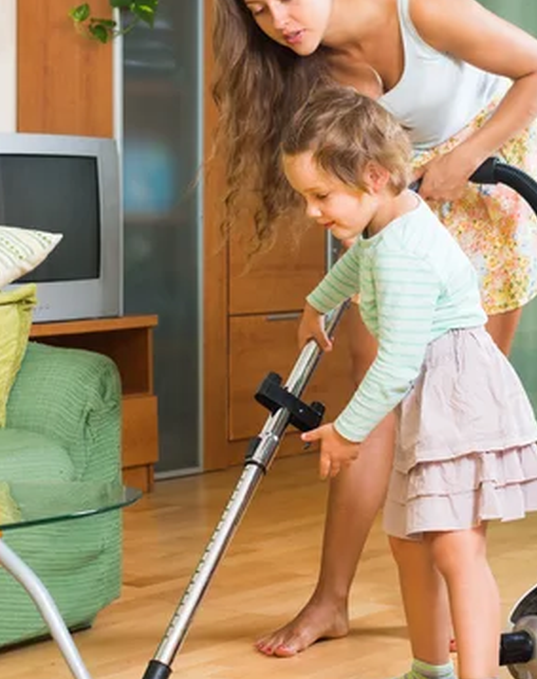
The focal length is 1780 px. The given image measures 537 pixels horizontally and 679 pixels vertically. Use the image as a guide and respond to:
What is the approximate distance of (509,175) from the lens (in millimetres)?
2479

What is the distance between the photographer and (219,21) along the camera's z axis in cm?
271

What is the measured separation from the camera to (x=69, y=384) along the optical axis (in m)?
3.10

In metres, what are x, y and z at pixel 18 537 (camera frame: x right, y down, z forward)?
(-0.41, 0.32, 2.91)

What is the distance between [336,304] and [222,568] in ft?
3.89

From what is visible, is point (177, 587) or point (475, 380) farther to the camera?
point (177, 587)

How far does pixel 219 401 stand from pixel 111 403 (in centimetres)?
194

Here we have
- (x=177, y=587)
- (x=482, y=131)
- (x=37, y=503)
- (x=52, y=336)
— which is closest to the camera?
(x=37, y=503)

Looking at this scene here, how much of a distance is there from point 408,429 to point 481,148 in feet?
1.44

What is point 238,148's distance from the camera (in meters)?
2.74

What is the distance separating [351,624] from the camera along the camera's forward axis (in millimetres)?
3126

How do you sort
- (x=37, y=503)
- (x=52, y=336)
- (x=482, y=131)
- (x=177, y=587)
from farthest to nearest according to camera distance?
(x=52, y=336) > (x=177, y=587) > (x=482, y=131) > (x=37, y=503)

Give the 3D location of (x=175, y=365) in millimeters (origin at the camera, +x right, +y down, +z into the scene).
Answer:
(-259, 71, 4983)

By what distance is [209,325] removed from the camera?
5025 millimetres

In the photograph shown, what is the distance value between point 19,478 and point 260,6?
841 millimetres

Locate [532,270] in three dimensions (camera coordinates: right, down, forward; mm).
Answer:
(420, -110, 2819)

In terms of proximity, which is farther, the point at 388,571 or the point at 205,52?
the point at 205,52

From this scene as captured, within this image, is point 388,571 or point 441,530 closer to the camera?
point 441,530

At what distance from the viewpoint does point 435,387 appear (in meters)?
2.40

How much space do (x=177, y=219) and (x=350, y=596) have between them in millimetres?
1865

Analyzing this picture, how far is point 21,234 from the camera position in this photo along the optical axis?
3.26 m

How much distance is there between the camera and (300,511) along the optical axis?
4350 millimetres

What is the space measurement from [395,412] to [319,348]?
19 centimetres
